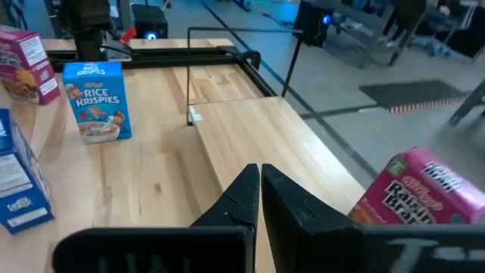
Q1. Quick question, how long is the blue box @ (92,79)? No need to be exact. Spell it out.
A1. One hundred twenty-seven millimetres

